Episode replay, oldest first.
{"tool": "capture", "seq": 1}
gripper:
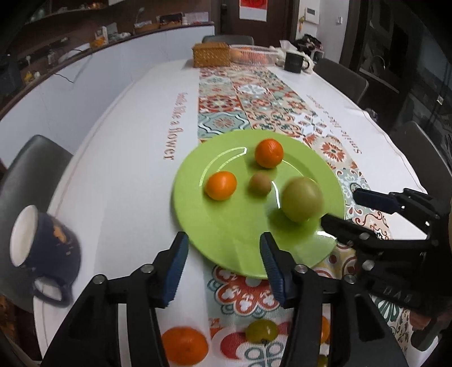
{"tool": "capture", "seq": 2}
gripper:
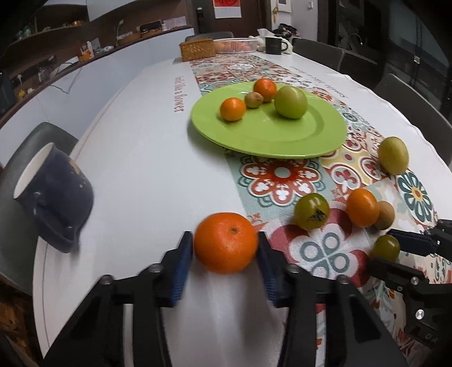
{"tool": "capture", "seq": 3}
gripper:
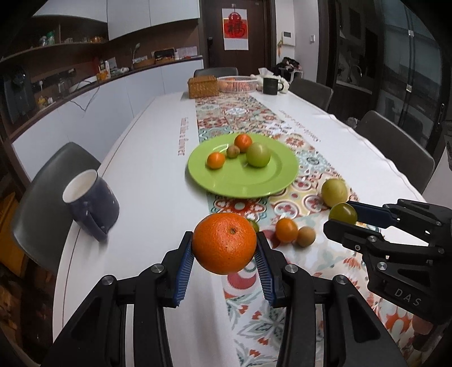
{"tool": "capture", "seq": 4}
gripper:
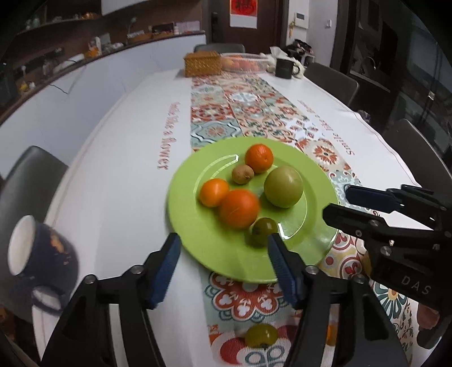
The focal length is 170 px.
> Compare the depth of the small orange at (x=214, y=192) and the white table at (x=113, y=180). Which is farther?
The white table
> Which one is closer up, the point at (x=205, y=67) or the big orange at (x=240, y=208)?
The big orange at (x=240, y=208)
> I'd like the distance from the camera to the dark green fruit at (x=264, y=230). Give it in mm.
163 mm
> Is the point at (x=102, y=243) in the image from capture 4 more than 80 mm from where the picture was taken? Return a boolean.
True
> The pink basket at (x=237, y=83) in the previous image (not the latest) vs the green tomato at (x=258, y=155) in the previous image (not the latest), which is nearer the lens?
The green tomato
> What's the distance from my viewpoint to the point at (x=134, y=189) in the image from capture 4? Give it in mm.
234 mm
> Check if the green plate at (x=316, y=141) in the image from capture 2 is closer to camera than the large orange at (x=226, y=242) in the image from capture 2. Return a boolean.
False
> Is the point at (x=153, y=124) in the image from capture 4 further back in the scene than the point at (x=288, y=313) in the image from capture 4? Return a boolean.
True
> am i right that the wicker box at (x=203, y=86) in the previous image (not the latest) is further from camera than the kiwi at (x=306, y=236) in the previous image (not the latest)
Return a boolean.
True
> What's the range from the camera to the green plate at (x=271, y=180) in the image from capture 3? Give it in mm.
295 mm
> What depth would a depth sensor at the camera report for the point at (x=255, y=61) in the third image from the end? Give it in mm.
501 mm
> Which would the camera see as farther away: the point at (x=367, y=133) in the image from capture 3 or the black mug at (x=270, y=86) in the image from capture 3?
The black mug at (x=270, y=86) in the image from capture 3
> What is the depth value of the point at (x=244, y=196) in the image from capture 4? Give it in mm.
179 mm
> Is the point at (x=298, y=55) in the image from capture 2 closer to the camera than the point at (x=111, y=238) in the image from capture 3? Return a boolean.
False
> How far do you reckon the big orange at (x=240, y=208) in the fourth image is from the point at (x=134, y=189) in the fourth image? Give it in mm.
161 mm
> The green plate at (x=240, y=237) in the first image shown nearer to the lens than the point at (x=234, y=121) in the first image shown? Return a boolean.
True
